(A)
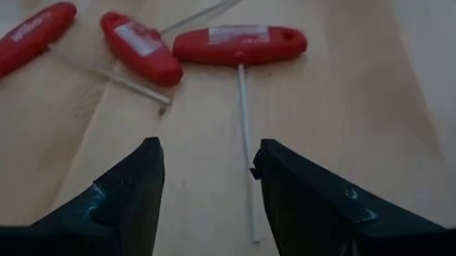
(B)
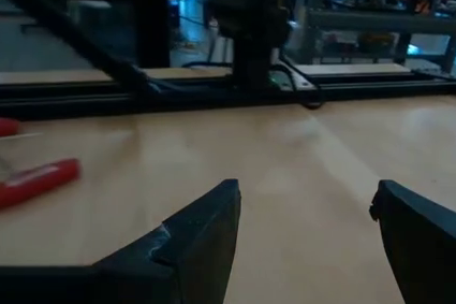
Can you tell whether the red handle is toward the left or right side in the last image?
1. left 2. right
1.

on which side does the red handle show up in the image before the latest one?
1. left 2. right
1.

